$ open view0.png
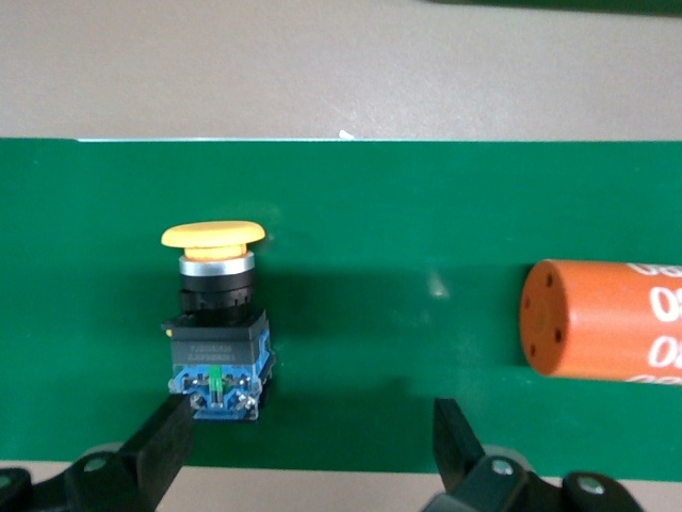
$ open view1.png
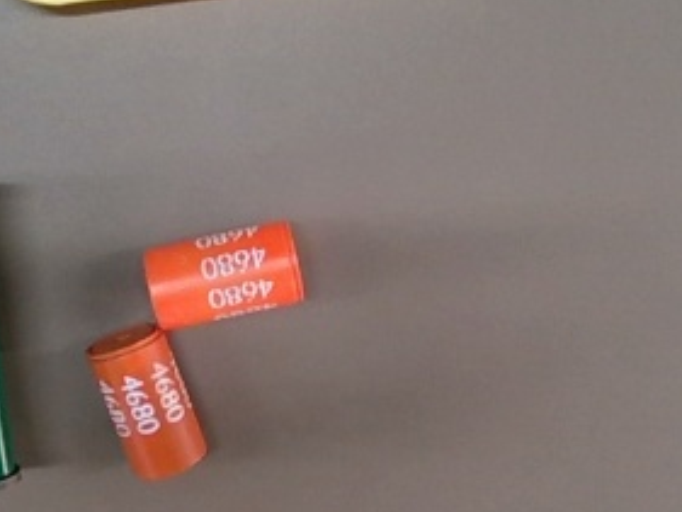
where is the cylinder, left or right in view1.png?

Left

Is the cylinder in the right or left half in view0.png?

Right

